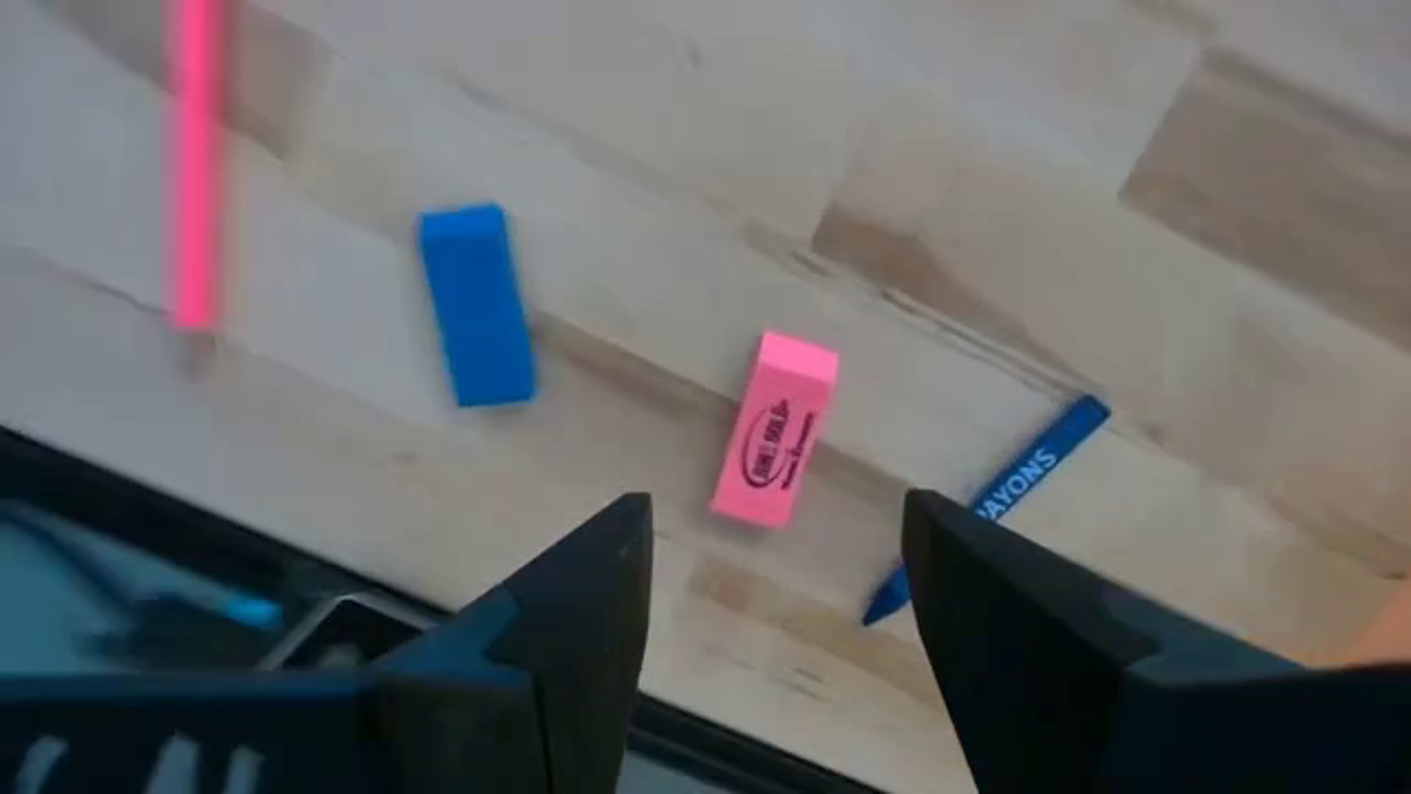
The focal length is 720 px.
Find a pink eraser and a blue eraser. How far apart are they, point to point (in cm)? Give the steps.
Pink eraser: pixel (796, 365), depth ≈ 18.5 cm
Blue eraser: pixel (468, 256), depth ≈ 18.0 cm
Offset across the image ≈ 8.7 cm
Depth offset = 18.5 − 18.0 = 0.5 cm
Distance = √(offset across the image² + depth offset²) = √(8.7² + 0.5²) = 8.7 cm
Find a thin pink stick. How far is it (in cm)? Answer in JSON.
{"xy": [203, 100], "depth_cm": 17.5}
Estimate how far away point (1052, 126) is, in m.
0.173
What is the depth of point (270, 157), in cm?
17.9
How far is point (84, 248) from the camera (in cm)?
18.6
